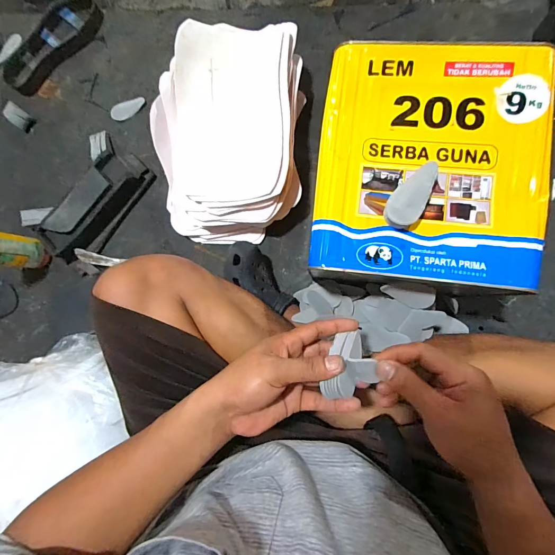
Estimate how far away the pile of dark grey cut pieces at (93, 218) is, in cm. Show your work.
Endpoints: (140, 159), (53, 256)
True size ≈ 24.3 cm
Size in the image = √((140 − 53)² + (256 − 159)²) = 130 px
Focal length ≈ 330 px
Distance from the camera = focal length × true size ÷ size in the image = 330 × 24.3 ÷ 130 = 61.7 cm
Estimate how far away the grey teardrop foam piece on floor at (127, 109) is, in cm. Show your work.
Endpoints: (110, 117), (145, 100)
True size ≈ 7.6 cm
Size in the image = √((145 − 110)² + (117 − 100)²) = 39 px
Distance from the camera = focal length × true size ÷ size in the image = 330 × 7.6 ÷ 39 = 64.3 cm
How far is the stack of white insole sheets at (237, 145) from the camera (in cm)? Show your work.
Endpoints: (224, 23), (224, 244)
True size ≈ 37.4 cm
Size in the image = 244 − 23 = 221 px
Distance from the camera = focal length × true size ÷ size in the image = 330 × 37.4 ÷ 221 = 55.8 cm
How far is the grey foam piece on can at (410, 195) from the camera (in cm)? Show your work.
Endpoints: (433, 161), (393, 227)
True size ≈ 8.0 cm
Size in the image = √((433 − 393)² + (227 − 161)²) = 77 px
Distance from the camera = focal length × true size ÷ size in the image = 330 × 8.0 ÷ 77 = 34.3 cm
